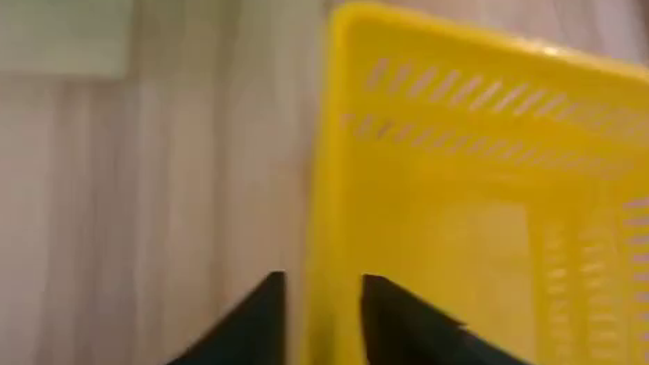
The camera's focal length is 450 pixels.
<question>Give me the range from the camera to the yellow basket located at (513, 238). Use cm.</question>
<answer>Looks like 17.5 cm.</answer>
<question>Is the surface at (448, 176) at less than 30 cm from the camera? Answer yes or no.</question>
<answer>yes</answer>
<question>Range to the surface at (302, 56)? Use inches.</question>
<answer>That's 6.9 in.</answer>
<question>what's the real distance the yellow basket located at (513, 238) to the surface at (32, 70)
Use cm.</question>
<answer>~18.0 cm</answer>
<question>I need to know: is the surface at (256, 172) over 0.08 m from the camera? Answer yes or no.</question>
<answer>yes</answer>
